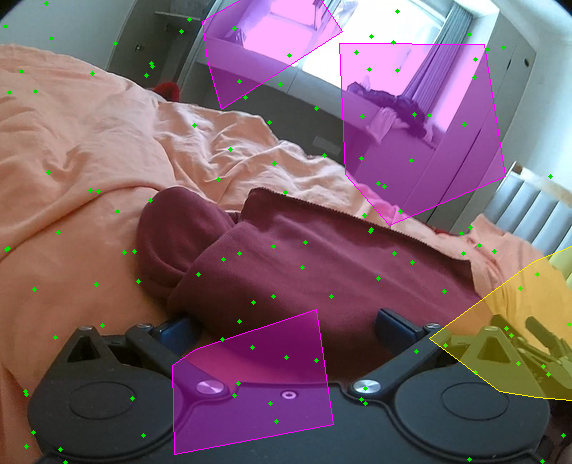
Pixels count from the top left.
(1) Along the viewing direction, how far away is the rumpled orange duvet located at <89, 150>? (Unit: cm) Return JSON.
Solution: {"estimate_cm": 18.5}
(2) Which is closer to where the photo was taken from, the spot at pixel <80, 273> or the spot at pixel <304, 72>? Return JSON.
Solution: {"estimate": "spot at pixel <80, 273>"}
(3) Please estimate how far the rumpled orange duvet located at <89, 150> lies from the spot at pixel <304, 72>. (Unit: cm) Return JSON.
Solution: {"estimate_cm": 166.3}
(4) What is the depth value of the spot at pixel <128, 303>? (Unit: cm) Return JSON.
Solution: {"estimate_cm": 11.3}
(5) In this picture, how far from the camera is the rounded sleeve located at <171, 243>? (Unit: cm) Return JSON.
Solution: {"estimate_cm": 14.1}
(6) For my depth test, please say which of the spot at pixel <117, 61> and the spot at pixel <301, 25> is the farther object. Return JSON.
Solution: {"estimate": "spot at pixel <301, 25>"}
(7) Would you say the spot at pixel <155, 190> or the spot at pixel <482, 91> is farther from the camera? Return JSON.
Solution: {"estimate": "spot at pixel <482, 91>"}
